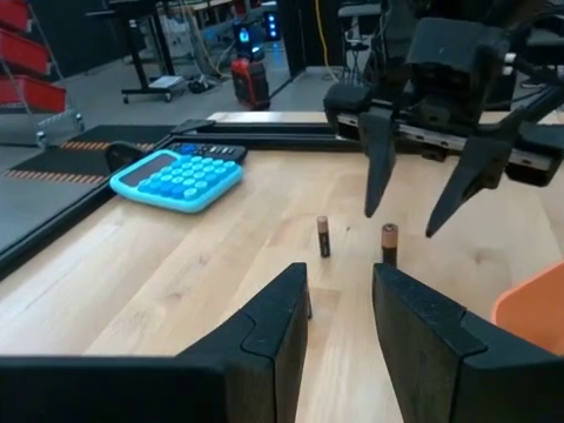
To be level with the small dark-and-silver cylindrical battery at <322, 222>, the gripper must still advance 235 millimetres.
Along the tool axis, the blue calculator at <173, 181> sits beyond the tool tip by 370 millimetres.
The side-to-side move that centers the gripper on the blue calculator at <173, 181> is 186 millimetres to the left.
